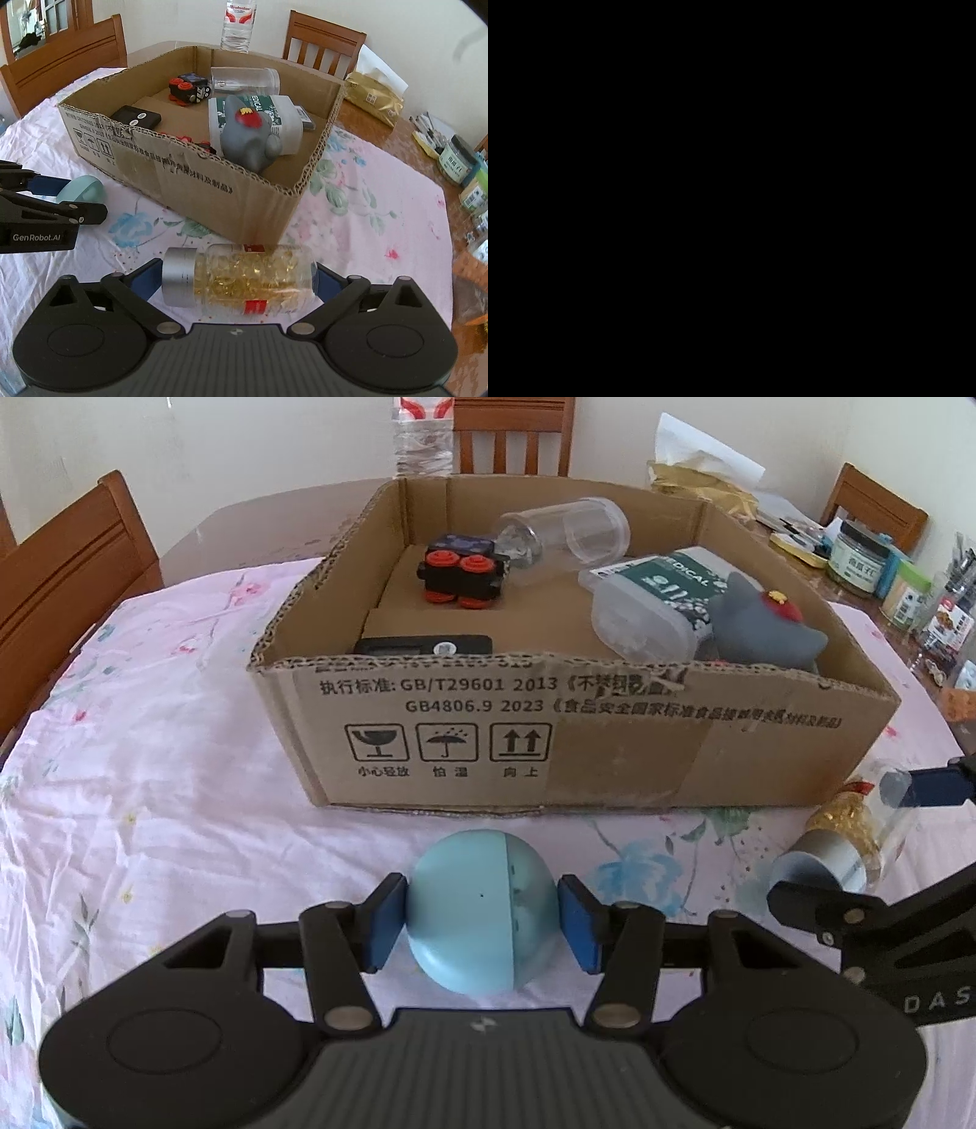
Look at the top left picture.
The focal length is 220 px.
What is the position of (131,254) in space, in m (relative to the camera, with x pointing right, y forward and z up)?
(-0.084, 0.166, -0.036)

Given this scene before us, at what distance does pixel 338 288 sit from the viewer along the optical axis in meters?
0.095

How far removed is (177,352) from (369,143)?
361 mm

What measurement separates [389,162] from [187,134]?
0.285 meters

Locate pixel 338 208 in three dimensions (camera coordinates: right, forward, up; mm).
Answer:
(104, 213, 1)

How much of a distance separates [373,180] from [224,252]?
223mm

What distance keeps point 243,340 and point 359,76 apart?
0.492 metres

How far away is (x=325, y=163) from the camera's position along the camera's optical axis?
0.252 meters

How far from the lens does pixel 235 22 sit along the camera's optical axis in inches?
13.48

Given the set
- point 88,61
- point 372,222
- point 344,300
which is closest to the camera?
point 344,300

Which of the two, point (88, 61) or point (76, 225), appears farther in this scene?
point (88, 61)

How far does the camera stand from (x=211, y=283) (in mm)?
112

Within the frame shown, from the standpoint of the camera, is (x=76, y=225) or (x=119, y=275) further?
(x=76, y=225)

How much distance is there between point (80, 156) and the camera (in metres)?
0.222

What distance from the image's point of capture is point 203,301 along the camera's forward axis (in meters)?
0.114

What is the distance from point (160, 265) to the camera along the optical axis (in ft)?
0.399

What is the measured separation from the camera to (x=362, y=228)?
0.661ft

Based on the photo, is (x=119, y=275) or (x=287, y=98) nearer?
(x=119, y=275)

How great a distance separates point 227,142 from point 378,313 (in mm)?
132

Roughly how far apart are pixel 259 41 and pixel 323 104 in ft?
3.425

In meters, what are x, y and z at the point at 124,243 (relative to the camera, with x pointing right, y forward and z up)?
(-0.092, 0.171, -0.029)

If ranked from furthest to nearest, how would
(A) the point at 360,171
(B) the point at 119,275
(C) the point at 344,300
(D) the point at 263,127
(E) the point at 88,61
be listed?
1. (E) the point at 88,61
2. (A) the point at 360,171
3. (D) the point at 263,127
4. (B) the point at 119,275
5. (C) the point at 344,300

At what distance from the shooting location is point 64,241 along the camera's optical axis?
10.9 cm
